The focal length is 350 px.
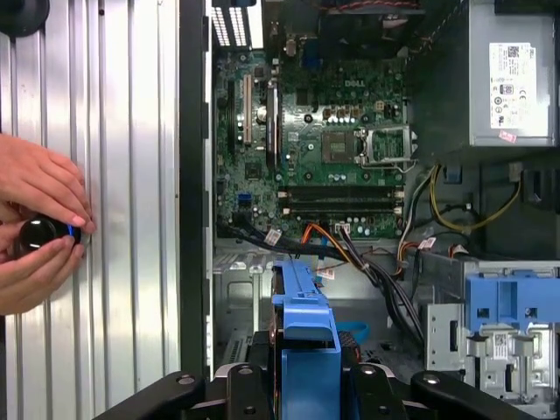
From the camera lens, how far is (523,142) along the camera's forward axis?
31.2 centimetres

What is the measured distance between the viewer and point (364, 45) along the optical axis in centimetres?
37.2

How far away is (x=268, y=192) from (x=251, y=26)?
0.19m

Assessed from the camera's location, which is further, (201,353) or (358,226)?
(358,226)

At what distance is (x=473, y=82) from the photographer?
0.31m

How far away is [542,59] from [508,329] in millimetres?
247

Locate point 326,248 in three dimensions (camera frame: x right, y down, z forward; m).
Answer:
(0.057, 0.040, 0.403)

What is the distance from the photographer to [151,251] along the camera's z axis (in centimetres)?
47.0

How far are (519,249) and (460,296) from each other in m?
0.12

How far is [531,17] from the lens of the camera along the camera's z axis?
312mm

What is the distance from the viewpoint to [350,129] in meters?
0.45

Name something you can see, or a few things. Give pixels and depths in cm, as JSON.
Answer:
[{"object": "small dark knob", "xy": [39, 234], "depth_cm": 41.5}]

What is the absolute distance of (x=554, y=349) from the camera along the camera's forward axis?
31.5 cm

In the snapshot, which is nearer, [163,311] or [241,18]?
[241,18]

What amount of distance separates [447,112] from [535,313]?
0.21m

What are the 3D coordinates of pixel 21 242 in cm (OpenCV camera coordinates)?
(-31.0, 3.5, 41.5)

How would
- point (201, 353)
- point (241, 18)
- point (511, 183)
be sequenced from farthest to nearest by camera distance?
1. point (511, 183)
2. point (241, 18)
3. point (201, 353)

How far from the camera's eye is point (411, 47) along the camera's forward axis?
420 mm
